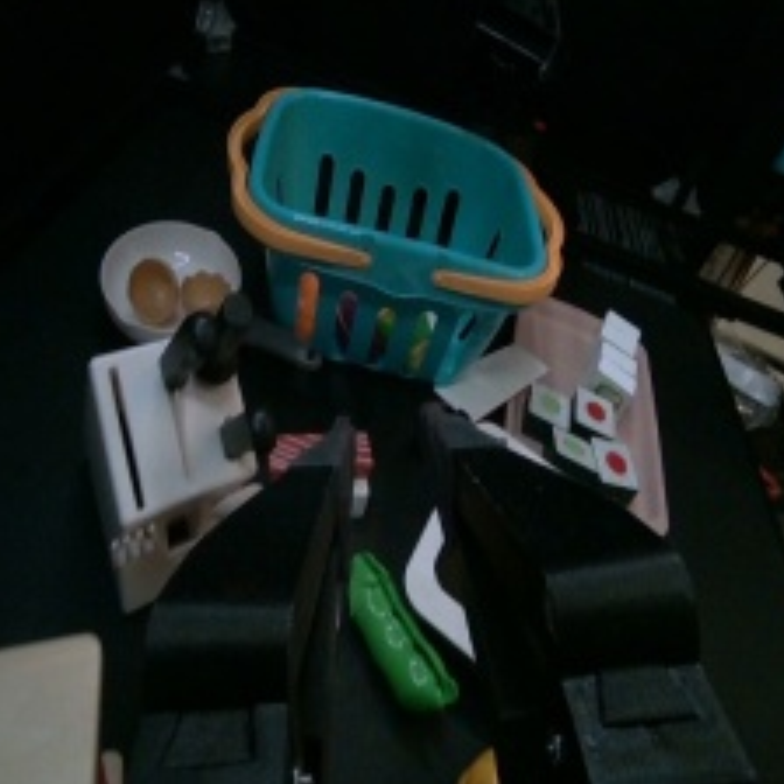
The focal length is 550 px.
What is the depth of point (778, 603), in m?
0.462
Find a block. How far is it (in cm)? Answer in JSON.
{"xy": [579, 449], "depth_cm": 48.2}
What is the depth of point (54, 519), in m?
0.356
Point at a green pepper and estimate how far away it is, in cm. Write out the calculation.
Pixel: (397, 642)
Edge pixels: (370, 650), (415, 623)
Span in the image = √((415 - 370)² + (650 - 623)²) = 52 px
True span ≈ 3.0 cm
Distance = focal length · true span / span in the image = 550 · 3.0 / 52 = 31.7 cm
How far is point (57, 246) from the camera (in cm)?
49.7
